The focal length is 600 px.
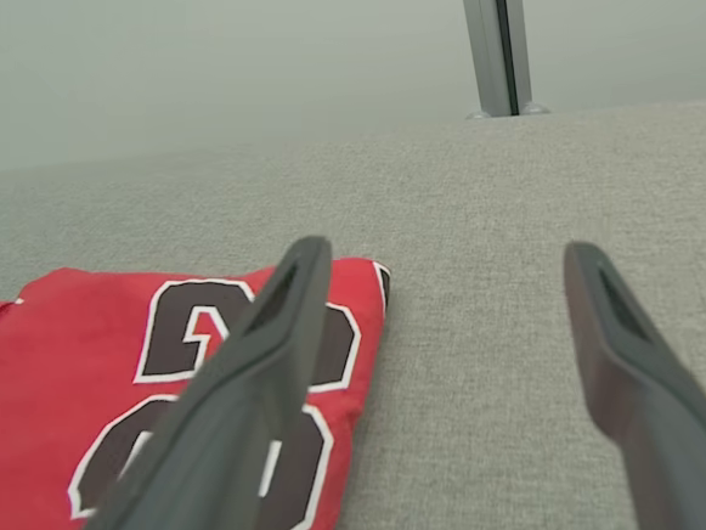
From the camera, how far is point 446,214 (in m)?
0.305

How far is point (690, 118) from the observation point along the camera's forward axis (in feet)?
1.122

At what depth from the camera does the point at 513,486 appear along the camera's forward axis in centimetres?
18.2

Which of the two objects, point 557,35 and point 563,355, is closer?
point 563,355

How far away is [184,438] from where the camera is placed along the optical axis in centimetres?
7.2

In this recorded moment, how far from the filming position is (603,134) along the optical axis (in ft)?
1.138

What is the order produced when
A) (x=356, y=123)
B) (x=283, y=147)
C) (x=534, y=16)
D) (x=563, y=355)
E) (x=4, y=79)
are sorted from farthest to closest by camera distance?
(x=4, y=79) → (x=356, y=123) → (x=534, y=16) → (x=283, y=147) → (x=563, y=355)

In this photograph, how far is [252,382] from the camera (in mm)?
80

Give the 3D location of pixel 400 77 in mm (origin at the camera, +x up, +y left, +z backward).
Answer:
(227, -56, -700)

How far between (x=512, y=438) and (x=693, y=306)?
8.9cm

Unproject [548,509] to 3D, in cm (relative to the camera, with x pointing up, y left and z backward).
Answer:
(-7.2, -5.8, -17.3)

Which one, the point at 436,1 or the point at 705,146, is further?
the point at 436,1

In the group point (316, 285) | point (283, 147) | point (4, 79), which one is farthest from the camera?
point (4, 79)

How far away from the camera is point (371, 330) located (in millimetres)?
225

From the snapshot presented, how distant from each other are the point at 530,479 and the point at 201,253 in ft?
0.724

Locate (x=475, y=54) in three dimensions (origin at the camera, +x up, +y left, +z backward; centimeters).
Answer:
(24.4, -13.9, -65.5)

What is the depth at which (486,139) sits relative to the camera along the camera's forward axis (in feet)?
1.244

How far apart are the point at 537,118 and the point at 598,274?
1.096 ft

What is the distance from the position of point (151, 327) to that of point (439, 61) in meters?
0.541

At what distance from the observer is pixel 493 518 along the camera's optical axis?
0.580 ft

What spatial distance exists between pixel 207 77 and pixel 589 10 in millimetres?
484

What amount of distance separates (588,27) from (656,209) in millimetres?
421

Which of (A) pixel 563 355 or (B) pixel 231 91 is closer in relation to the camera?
(A) pixel 563 355
